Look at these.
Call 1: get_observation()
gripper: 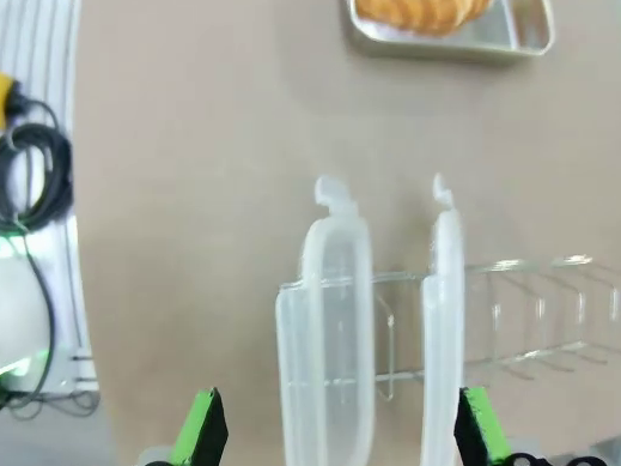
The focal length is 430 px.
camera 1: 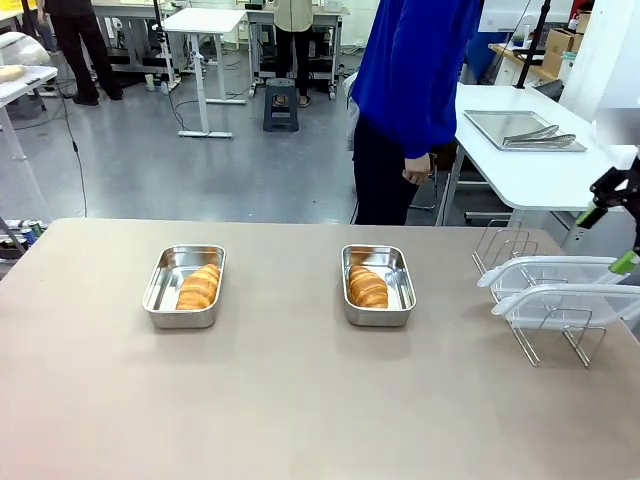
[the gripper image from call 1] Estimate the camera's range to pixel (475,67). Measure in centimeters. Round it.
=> 37
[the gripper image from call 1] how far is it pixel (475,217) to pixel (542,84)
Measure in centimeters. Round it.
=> 16
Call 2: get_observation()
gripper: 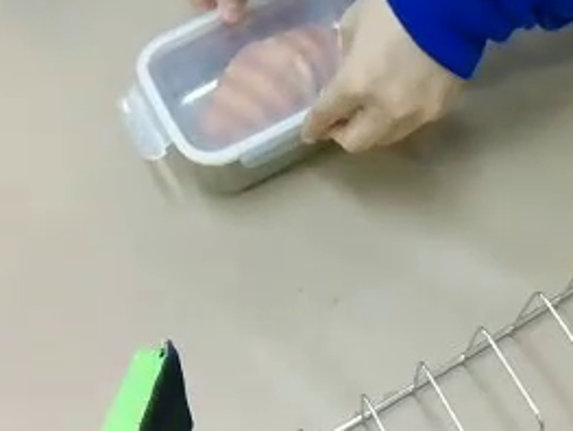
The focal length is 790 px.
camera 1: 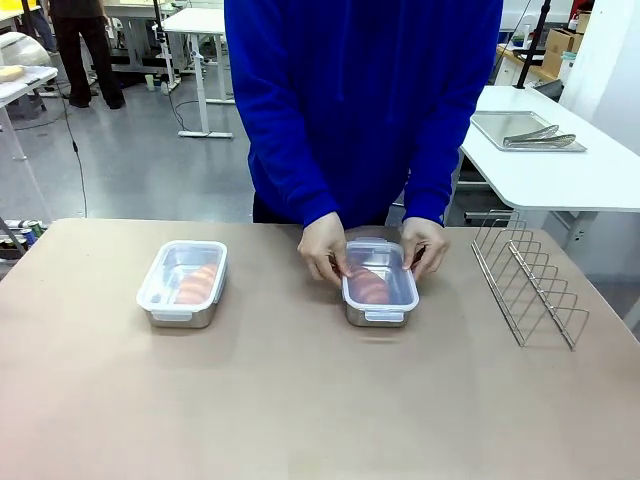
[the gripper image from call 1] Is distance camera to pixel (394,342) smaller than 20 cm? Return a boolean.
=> False
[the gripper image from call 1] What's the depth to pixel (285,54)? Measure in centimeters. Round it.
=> 36
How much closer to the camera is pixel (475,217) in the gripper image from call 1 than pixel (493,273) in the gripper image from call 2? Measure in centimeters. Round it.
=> 15
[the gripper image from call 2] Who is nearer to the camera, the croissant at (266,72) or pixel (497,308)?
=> pixel (497,308)
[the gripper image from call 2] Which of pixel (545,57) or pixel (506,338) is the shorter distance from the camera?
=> pixel (506,338)
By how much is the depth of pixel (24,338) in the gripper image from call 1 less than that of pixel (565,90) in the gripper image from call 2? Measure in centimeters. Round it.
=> 15
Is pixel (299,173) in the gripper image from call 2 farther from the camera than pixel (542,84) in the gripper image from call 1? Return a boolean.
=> True
